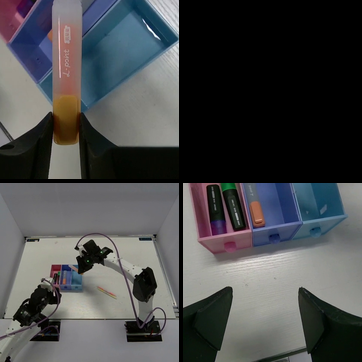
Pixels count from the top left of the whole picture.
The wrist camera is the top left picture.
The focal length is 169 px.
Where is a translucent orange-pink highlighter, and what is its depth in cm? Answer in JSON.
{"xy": [66, 69], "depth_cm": 13.1}
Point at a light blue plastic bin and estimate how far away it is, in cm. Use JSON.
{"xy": [138, 56], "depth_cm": 24.3}
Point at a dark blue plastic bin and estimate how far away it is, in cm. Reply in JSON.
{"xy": [33, 58], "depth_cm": 26.9}
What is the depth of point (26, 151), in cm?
6.7
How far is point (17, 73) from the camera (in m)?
0.343
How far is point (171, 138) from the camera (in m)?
0.255
